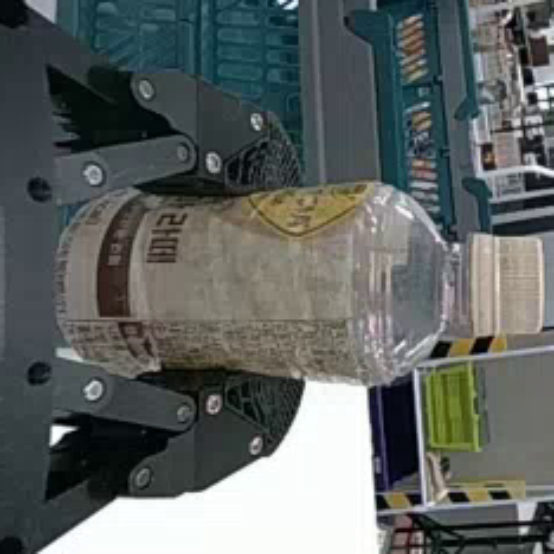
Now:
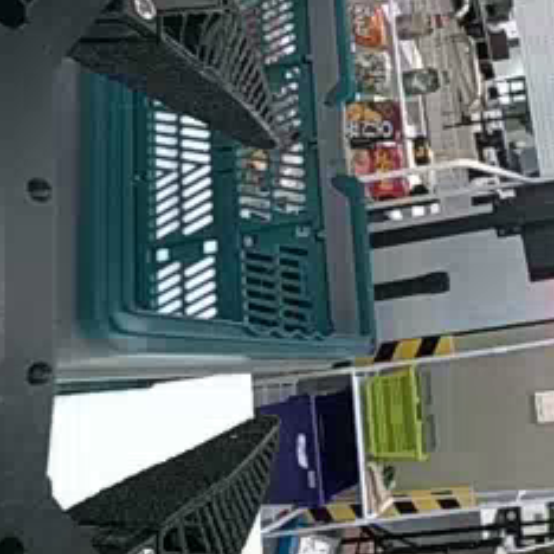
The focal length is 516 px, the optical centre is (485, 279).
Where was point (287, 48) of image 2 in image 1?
[421, 70]
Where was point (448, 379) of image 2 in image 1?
[502, 376]
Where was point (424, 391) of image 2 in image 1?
[480, 387]
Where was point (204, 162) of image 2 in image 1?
hidden
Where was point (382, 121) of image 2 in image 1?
hidden
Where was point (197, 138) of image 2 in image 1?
hidden
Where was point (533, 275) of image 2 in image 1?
out of view
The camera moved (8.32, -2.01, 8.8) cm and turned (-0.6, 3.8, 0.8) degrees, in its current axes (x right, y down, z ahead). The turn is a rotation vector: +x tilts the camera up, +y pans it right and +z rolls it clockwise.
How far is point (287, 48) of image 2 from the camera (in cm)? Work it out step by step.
Match in image 1: (421, 70)
Lens distortion: small
Without the rotation = (421, 70) rotated by (0.6, -3.8, -0.8) degrees = (383, 63)
Disparity in x = 383 - 287 = 96 px
Pixels from centre = 383 - 485 = -102 px
Depth = (focal length · move right - pixels from centre · move ahead) / disparity = (516 · 8.32 - (-102) · 8.8) / 96 = (4293.12 - (-897.6)) / 96 = 5190.72 / 96 = 54.1 cm
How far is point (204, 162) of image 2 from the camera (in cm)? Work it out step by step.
Match in image 1: hidden, so can't triangulate
Estimated depth ≈ 52.9 cm
